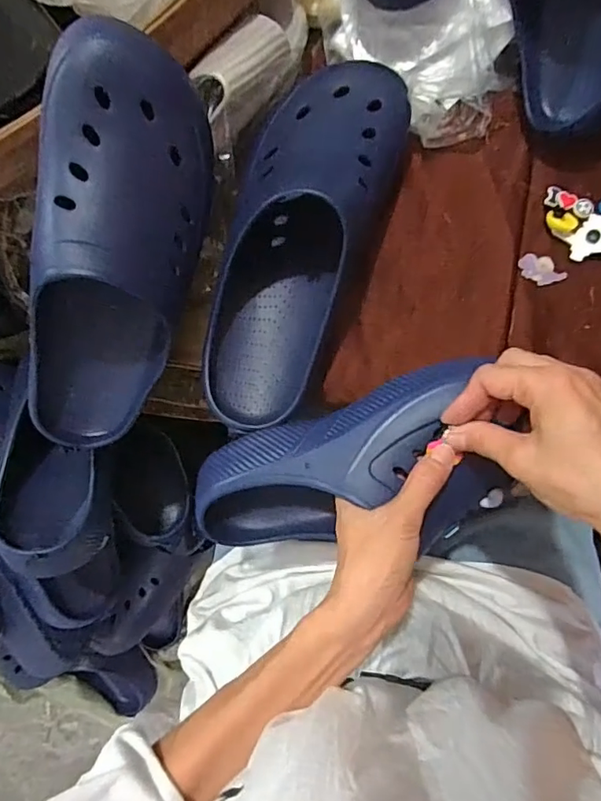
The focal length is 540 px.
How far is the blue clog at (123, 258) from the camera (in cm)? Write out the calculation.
Edges: (131, 26), (99, 447)
Actual size ≈ 30.2 cm
Apparent size = √((131 − 99)² + (447 − 26)²) = 422 px
Distance from the camera = focal length × actual size ÷ apparent size = 540 × 30.2 ÷ 422 = 38.6 cm
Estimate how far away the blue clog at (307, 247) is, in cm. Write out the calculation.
Edges: (365, 60), (225, 426)
Actual size ≈ 29.7 cm
Apparent size = √((365 − 225)² + (426 − 60)²) = 392 px
Distance from the camera = focal length × actual size ÷ apparent size = 540 × 29.7 ÷ 392 = 40.9 cm
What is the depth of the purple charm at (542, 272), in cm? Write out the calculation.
Edges: (521, 257), (563, 281)
Actual size ≈ 3.9 cm
Apparent size = √((563 − 521)² + (281 − 257)²) = 48 px
Distance from the camera = focal length × actual size ÷ apparent size = 540 × 3.9 ÷ 48 = 43.9 cm
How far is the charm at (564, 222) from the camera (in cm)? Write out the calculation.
Edges: (545, 222), (578, 222)
Actual size ≈ 2.8 cm
Apparent size = 578 − 545 = 33 px
Distance from the camera = focal length × actual size ÷ apparent size = 540 × 2.8 ÷ 33 = 45.8 cm
